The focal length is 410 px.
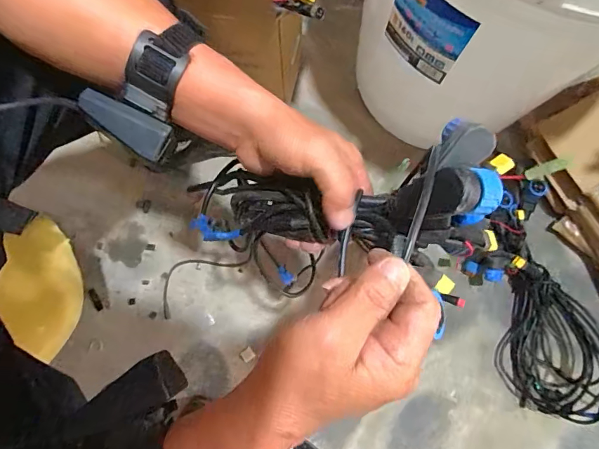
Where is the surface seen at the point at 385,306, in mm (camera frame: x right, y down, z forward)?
(46, 45, 222)

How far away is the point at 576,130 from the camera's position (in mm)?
719

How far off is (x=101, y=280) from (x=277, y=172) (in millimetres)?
579

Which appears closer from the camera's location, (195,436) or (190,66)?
(195,436)

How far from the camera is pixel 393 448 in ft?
2.358

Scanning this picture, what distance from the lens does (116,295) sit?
76.6 centimetres

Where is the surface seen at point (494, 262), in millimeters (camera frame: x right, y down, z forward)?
(340, 65, 710)

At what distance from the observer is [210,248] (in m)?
0.779

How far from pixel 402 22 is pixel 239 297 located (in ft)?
1.721

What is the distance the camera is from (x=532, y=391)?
2.293 feet

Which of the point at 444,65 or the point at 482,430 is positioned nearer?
the point at 444,65

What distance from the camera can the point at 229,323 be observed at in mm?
765

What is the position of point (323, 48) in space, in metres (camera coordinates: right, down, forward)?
(0.051, -0.379, 0.882)

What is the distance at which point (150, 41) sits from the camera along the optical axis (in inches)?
11.26

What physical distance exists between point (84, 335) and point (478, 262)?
716mm

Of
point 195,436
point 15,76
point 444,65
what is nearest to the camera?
point 195,436

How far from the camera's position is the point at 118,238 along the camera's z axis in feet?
2.573

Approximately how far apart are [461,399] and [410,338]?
24.19 inches

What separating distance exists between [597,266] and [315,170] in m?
0.727

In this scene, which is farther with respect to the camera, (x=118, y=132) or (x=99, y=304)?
(x=99, y=304)

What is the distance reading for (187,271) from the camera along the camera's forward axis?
2.534 feet

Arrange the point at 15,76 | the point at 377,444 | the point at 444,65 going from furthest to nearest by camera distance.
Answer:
1. the point at 377,444
2. the point at 444,65
3. the point at 15,76

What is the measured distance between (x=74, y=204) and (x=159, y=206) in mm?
165
